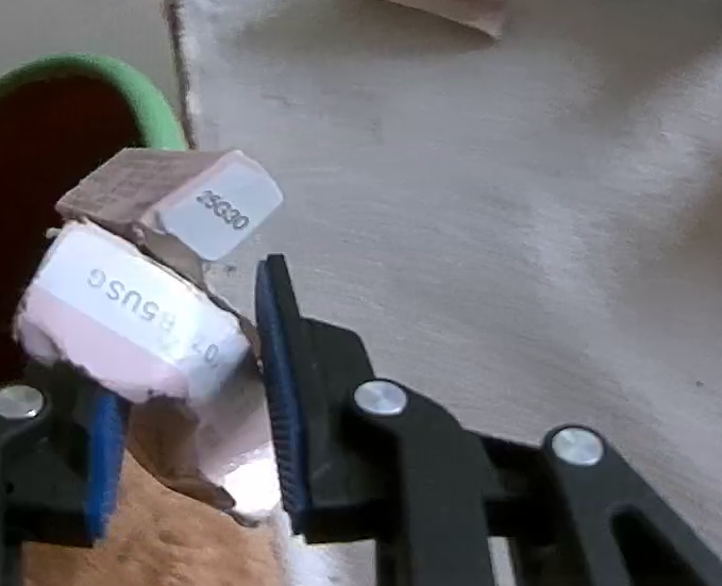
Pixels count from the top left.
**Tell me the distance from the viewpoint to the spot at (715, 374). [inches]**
9.1 inches

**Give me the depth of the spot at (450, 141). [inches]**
11.5 inches

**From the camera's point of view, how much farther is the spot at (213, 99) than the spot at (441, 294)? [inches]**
2.4 inches

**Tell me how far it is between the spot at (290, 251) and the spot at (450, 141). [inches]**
3.4 inches

